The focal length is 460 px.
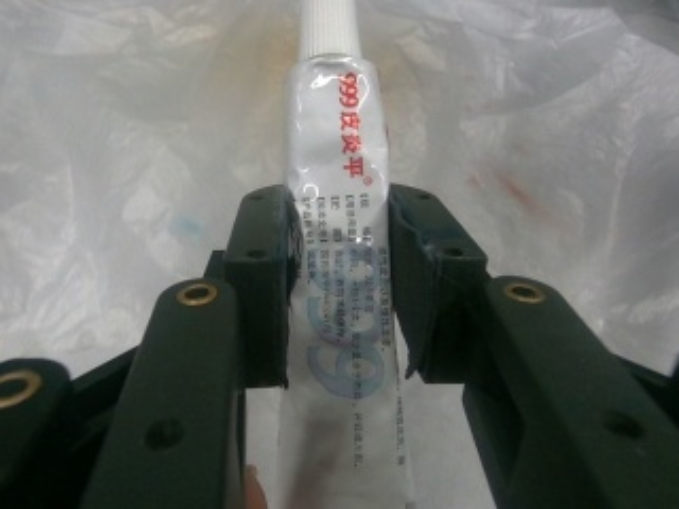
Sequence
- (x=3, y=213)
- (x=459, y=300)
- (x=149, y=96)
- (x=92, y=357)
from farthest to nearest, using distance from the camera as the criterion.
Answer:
(x=149, y=96) → (x=3, y=213) → (x=92, y=357) → (x=459, y=300)

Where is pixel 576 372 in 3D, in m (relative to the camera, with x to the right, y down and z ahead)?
(0.031, 0.015, 0.061)

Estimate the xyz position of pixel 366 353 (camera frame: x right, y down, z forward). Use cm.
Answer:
(0.5, 2.0, 9.5)

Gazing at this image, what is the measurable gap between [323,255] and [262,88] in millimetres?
164

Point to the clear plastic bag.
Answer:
[77, 160]

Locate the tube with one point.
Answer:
[340,128]

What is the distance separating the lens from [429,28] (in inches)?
10.83

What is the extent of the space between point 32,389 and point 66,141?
181mm

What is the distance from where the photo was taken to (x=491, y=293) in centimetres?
7.8

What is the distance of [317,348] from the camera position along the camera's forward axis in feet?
0.316

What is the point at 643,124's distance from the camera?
25.1 cm

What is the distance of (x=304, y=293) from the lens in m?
0.100

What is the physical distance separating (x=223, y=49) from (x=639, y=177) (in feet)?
0.731

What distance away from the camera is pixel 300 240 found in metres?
0.100

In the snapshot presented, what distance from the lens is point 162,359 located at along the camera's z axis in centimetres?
6.1

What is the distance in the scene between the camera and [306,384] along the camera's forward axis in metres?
0.094

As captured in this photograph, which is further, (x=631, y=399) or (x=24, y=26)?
(x=24, y=26)

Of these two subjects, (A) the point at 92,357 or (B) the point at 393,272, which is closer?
(B) the point at 393,272

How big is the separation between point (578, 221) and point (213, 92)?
7.26 inches
